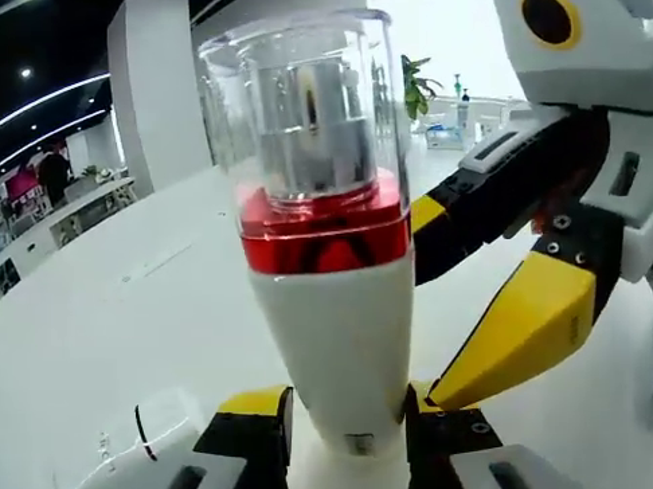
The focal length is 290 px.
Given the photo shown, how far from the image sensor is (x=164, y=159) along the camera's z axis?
7.286 ft

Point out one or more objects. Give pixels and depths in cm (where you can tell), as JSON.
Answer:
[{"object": "pump bottle", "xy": [328, 253]}, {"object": "white counter", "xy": [102, 320], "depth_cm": 24.2}]

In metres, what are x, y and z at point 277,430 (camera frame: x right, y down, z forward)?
(-0.016, 0.057, 0.073)

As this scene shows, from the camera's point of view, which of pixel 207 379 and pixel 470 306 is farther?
pixel 470 306

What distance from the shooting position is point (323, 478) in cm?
10.4

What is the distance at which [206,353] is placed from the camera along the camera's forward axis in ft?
0.627

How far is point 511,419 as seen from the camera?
0.108 metres

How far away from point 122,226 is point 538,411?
30.46 inches

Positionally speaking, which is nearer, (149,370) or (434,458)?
(434,458)

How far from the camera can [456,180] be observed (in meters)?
0.114

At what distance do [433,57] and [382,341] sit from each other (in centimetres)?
232.0

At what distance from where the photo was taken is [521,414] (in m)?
0.108

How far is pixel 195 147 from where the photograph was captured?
8.100 ft

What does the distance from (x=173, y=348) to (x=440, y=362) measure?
20.2 cm

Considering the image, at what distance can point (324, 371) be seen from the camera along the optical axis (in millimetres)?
68

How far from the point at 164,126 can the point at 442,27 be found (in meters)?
2.467

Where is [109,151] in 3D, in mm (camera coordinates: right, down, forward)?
(-3864, -1688, 3746)

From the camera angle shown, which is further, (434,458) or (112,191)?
(112,191)
